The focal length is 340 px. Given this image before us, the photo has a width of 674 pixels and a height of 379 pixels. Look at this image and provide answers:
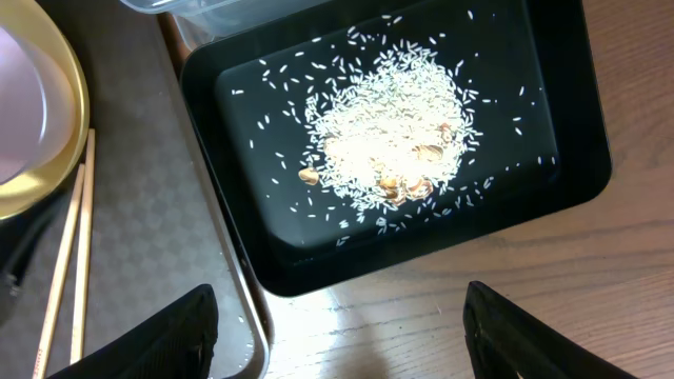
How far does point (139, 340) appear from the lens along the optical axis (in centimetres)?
6.4

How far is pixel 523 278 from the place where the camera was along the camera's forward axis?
303 millimetres

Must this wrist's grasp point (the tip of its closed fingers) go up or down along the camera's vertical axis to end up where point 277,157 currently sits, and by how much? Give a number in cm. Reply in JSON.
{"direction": "up", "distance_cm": 5.9}

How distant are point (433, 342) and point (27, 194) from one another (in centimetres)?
35.9

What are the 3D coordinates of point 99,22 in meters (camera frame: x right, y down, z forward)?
(-0.175, -0.124, 0.253)

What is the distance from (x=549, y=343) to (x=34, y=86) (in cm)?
28.9

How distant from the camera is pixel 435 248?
0.874 ft

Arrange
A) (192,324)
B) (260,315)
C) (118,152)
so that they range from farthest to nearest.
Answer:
(260,315), (118,152), (192,324)

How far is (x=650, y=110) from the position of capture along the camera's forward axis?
27.9 centimetres

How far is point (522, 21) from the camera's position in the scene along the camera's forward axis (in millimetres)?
263

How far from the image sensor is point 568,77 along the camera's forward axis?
0.253m

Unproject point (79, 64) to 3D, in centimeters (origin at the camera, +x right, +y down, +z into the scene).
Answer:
(-18.7, -9.0, 24.8)

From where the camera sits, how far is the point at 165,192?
27.7 centimetres

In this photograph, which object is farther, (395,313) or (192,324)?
(395,313)

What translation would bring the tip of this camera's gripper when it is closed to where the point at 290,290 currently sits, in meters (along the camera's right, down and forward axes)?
(-0.034, 0.045, 0.171)

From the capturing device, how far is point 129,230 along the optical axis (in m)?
0.282

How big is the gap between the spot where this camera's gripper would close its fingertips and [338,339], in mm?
238

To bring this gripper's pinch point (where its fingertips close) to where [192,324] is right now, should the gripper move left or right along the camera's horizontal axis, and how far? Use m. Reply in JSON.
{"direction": "left", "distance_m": 0.033}

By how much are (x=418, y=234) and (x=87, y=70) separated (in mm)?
291

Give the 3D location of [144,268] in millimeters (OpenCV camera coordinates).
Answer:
(-160, 69, 288)

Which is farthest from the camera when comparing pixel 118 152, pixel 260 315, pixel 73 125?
pixel 260 315

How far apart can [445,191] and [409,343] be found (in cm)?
14.5

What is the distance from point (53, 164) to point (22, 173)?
24 millimetres

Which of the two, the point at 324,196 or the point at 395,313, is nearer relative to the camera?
the point at 324,196

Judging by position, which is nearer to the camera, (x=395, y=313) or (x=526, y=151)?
(x=526, y=151)

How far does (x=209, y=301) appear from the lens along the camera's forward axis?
0.091 meters

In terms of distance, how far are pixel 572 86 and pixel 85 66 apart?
14.48 inches
